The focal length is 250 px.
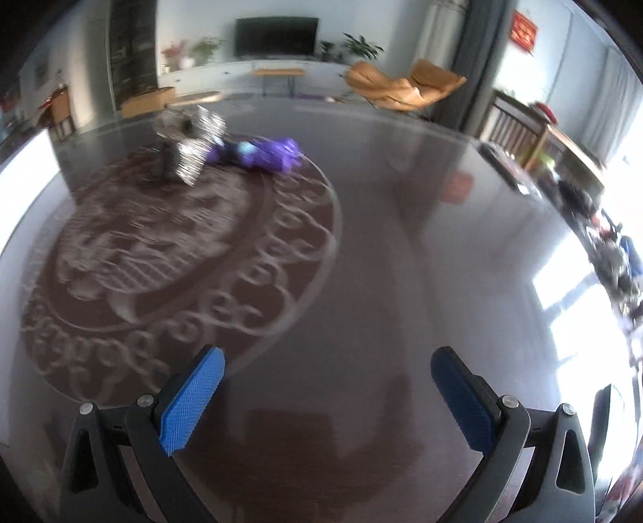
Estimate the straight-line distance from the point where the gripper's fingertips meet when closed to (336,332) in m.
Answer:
0.01

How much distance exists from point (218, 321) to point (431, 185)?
25.0 cm

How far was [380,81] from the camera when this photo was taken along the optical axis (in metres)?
1.46

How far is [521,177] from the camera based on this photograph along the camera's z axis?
338 millimetres

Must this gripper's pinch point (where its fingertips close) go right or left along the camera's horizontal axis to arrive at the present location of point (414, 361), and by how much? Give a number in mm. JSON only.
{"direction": "right", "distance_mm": 49}

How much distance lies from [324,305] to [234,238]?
80 mm

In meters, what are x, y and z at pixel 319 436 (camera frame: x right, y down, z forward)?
(-0.003, 0.075, 0.101)

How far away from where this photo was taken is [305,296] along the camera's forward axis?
145 millimetres

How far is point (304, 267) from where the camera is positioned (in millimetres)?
158

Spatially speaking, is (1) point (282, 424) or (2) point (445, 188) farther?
(2) point (445, 188)

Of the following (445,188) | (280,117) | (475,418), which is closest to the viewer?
(475,418)

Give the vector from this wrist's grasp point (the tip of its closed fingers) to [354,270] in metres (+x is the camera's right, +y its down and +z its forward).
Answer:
(0.018, -0.041, 0.032)

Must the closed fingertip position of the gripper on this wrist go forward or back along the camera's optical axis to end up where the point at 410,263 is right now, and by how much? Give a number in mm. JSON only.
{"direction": "forward", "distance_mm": 42}

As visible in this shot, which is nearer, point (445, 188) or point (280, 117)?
point (445, 188)

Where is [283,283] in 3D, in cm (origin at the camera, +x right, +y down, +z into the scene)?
(-2.5, 0.4, 14.9)

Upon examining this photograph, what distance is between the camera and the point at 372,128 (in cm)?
33.5

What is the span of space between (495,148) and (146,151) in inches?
26.20

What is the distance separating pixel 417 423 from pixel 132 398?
0.15 m

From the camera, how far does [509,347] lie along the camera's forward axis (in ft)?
0.46

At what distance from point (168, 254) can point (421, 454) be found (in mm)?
200

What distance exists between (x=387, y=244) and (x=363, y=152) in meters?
0.15

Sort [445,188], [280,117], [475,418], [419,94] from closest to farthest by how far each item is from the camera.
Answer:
[475,418] → [445,188] → [280,117] → [419,94]

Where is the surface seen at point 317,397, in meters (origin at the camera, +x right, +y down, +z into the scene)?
(-0.004, 0.059, 0.112)

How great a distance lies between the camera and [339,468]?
3.60 inches

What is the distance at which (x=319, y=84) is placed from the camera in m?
1.95

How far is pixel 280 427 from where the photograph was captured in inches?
3.97

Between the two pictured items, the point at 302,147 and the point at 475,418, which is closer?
the point at 475,418
